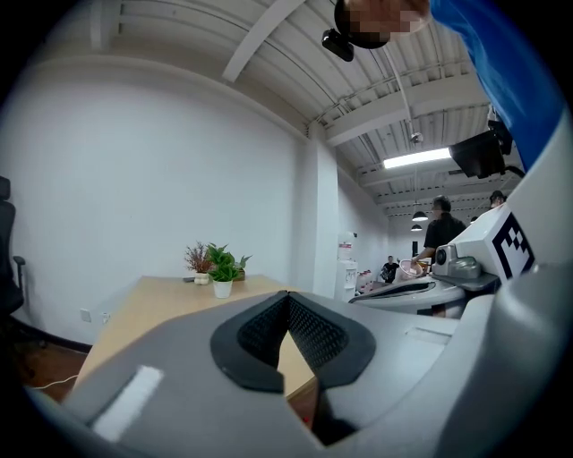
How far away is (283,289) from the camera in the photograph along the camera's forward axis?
34.58 inches

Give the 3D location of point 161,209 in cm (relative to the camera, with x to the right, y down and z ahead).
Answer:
(-87.5, -12.1, 75.6)

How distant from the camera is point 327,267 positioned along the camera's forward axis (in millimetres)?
1615

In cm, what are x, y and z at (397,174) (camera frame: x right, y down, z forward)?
(262.8, -121.3, 248.3)

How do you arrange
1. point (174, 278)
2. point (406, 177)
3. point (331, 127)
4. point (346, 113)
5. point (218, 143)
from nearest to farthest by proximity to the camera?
point (174, 278) < point (218, 143) < point (346, 113) < point (331, 127) < point (406, 177)

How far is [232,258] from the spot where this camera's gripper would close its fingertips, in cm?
65.9

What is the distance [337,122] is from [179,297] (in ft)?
8.54

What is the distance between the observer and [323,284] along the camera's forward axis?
155.1cm

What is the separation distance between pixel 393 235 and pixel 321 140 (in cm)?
446.2

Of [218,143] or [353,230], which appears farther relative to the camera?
[353,230]

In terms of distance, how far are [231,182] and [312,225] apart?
0.98 m

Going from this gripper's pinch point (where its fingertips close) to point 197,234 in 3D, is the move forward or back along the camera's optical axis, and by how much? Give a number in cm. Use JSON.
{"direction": "forward", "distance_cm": 81.3}

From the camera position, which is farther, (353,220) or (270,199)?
(353,220)

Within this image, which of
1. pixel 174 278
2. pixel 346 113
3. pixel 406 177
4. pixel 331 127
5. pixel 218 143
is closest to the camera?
pixel 174 278

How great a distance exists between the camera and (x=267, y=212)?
4.448ft

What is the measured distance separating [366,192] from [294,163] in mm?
3017

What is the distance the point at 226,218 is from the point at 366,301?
114.0 cm

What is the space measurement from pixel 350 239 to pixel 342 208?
735 mm

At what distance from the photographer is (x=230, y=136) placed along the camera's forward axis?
1.10m

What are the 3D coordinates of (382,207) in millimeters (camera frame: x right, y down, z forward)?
(4023, -779, 4821)

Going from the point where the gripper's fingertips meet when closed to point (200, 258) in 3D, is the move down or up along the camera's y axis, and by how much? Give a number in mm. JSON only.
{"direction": "down", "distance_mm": 148}

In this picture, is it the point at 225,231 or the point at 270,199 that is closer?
the point at 225,231

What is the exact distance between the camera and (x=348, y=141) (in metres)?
2.15

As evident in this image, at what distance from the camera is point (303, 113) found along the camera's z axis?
1659mm

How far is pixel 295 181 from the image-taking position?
64.78 inches

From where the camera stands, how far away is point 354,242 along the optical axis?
278.6cm

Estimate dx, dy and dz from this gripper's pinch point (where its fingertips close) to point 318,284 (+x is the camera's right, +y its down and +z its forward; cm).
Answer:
(38.1, 63.0, 137.3)
